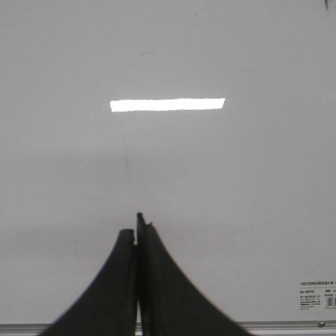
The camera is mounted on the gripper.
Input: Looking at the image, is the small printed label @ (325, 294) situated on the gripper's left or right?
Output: Right.
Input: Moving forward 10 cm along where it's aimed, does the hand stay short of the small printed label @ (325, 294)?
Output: Yes.
